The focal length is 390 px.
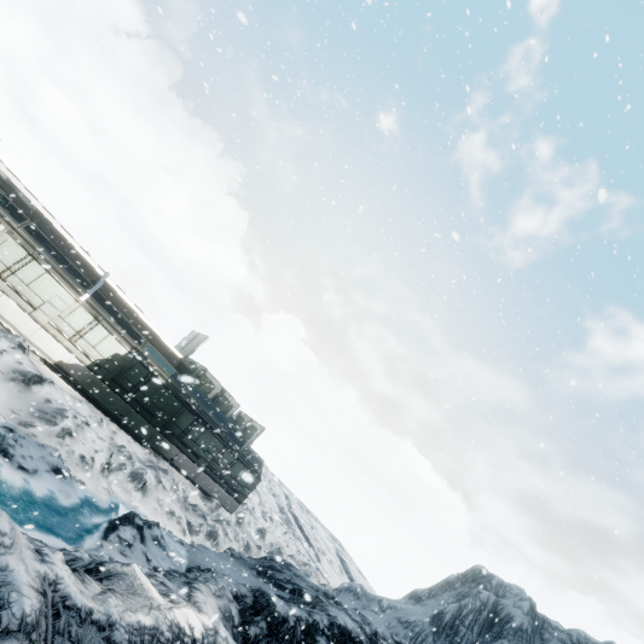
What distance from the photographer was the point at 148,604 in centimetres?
567

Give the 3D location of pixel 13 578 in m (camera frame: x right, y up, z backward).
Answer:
(-3.30, -2.75, -3.98)

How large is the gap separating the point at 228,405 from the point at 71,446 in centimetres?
1170

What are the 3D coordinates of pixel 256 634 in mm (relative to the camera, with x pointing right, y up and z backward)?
(-1766, -8434, -10094)

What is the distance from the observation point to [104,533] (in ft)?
33.3

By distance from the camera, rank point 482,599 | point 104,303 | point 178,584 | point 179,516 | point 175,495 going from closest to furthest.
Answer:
point 178,584, point 179,516, point 175,495, point 104,303, point 482,599

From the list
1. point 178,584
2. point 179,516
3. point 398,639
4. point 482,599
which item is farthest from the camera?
point 482,599

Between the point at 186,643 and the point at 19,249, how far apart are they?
1645cm

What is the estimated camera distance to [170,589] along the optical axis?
27.5ft

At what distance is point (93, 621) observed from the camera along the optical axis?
4543mm

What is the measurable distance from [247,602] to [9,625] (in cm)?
951

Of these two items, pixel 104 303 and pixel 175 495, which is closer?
pixel 175 495

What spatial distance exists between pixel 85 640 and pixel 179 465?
17225 millimetres

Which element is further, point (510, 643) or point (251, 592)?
point (510, 643)

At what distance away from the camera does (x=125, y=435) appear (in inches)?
715

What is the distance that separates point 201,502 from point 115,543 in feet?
37.0

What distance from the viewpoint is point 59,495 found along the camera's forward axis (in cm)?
1009

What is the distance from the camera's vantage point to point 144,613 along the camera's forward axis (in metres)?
5.33

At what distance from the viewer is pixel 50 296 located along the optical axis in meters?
16.4

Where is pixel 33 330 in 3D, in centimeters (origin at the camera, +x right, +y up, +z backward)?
(-1231, -41, -1614)

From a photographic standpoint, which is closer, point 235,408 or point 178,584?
point 178,584

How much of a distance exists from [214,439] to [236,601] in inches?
428

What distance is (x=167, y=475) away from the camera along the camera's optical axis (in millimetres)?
17006
